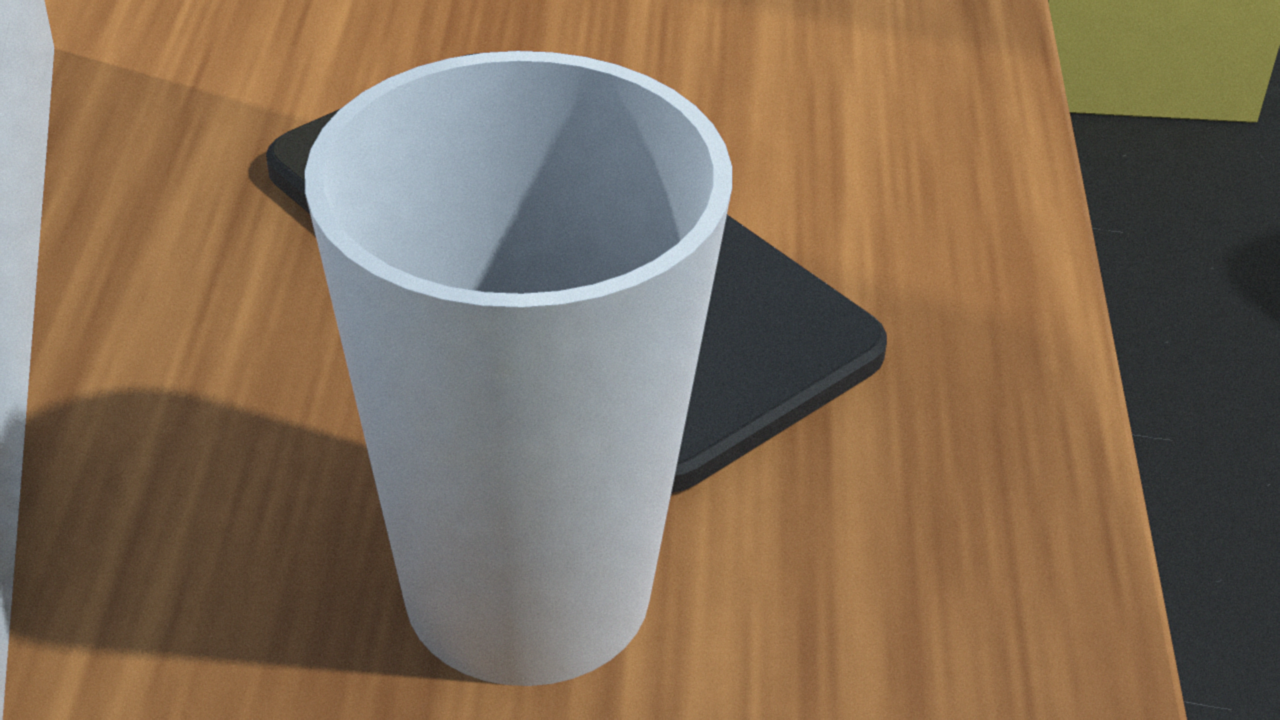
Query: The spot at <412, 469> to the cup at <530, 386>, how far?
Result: approximately 4 centimeters
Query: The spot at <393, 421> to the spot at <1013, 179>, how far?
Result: approximately 22 centimeters
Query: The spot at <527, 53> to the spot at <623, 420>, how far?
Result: approximately 7 centimeters
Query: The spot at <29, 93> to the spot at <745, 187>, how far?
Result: approximately 18 centimeters
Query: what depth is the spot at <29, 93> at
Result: approximately 47 centimeters
